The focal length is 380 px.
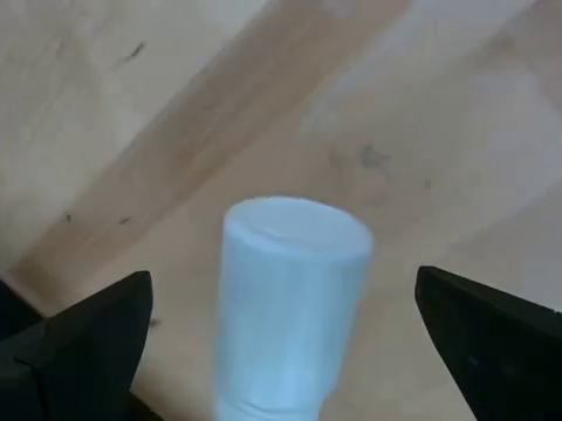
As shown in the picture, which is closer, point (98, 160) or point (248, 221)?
point (248, 221)

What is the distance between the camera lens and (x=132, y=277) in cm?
9.8

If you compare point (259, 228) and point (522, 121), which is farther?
point (522, 121)

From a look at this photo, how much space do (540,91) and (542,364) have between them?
83 mm

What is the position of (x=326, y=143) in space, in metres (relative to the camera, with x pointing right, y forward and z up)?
(0.014, 0.125, 0.022)

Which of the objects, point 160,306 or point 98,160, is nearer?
point 98,160

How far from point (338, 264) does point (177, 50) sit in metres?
0.081

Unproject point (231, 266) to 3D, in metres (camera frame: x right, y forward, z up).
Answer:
(-0.013, 0.100, -0.015)

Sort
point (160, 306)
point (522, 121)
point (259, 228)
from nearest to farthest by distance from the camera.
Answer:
point (259, 228), point (522, 121), point (160, 306)

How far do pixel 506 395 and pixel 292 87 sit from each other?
0.095 meters

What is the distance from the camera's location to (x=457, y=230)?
0.135 metres

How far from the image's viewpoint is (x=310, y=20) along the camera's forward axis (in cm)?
11.2

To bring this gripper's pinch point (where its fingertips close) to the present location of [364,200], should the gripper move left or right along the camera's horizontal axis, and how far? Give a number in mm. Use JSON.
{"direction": "right", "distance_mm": 28}

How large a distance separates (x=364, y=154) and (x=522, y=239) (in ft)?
0.204

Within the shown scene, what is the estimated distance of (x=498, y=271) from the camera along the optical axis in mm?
140

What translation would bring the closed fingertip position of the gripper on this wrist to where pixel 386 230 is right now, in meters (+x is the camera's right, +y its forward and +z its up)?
(0.037, 0.026, 0.013)

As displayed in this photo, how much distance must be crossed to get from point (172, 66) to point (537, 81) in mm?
109

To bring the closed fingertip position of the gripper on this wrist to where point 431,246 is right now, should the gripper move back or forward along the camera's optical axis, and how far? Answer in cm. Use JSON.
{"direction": "forward", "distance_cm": 2.8}

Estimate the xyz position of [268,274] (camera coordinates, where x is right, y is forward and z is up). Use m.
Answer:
(-0.003, 0.096, -0.016)

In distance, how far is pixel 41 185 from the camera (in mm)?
135

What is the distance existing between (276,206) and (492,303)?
5.5cm

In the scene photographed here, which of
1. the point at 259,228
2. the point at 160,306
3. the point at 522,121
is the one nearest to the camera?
the point at 259,228

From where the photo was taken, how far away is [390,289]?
0.145m

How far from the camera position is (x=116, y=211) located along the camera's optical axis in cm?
13.8

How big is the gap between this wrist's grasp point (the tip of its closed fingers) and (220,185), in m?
0.042

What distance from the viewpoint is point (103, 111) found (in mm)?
124

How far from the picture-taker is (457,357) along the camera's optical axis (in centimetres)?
9.3
